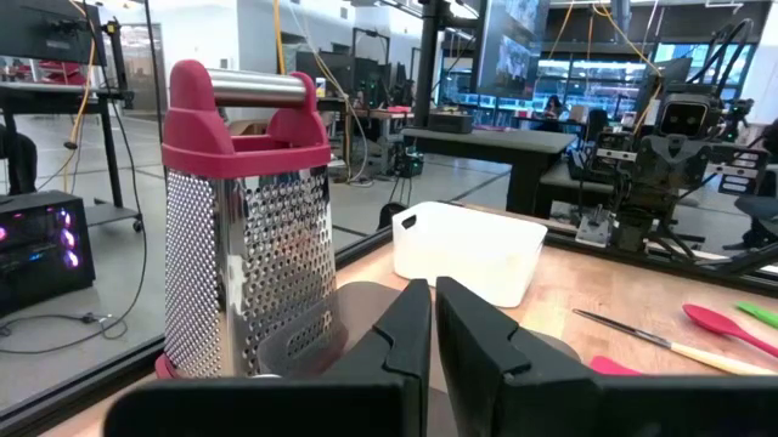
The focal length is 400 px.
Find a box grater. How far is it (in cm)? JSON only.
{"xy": [249, 259], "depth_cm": 27.1}
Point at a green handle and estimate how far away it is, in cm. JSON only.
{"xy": [747, 305], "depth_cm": 52.5}
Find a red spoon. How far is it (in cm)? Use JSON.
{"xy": [706, 317], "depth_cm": 48.0}
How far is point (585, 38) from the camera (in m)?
4.297
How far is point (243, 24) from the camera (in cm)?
450.5
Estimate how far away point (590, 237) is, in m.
0.708
